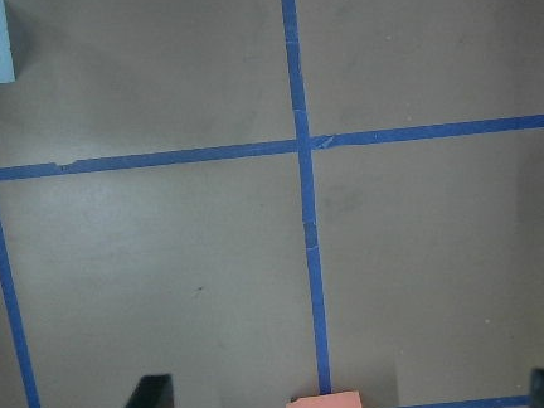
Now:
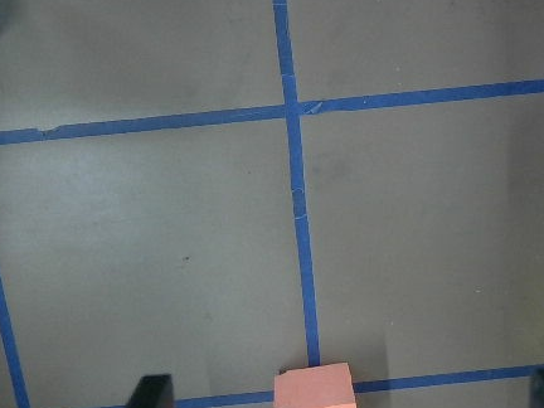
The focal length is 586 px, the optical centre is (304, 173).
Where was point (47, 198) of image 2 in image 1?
[64, 230]
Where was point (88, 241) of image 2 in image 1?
[104, 271]
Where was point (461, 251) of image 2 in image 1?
[471, 281]
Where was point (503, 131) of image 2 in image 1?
[511, 164]
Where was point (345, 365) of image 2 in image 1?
[356, 393]
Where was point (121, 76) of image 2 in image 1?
[137, 112]
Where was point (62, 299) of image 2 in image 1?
[78, 328]
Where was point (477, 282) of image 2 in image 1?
[487, 312]
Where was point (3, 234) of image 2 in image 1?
[21, 265]
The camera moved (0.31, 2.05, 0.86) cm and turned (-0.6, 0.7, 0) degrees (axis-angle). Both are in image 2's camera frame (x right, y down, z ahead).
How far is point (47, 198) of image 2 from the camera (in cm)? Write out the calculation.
Match in image 1: (64, 230)
Lens distortion: small
Without the rotation = (64, 230) rotated by (0.6, -0.7, 0) degrees = (56, 224)
Parallax in y = 224 − 198 = 26 px
Pixels from centre = 224 − 173 = 51 px
Depth = (focal length × move down − pixels from centre × move ahead) / parallax = (586 × 2.05 − 51 × 0.86) / 26 = (1201.3 − 43.86) / 26 = 1157.44 / 26 = 44.5 cm
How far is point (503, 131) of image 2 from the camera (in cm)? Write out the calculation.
Match in image 1: (511, 164)
Lens distortion: small
Without the rotation = (511, 164) rotated by (0.6, -0.7, 0) degrees = (503, 158)
Parallax in y = 158 − 131 = 27 px
Pixels from centre = 158 − 173 = -15 px
Depth = (focal length × move down − pixels from centre × move ahead) / parallax = (586 × 2.05 − (-15) × 0.86) / 27 = (1201.3 − (-12.9)) / 27 = 1214.2 / 27 = 45.0 cm
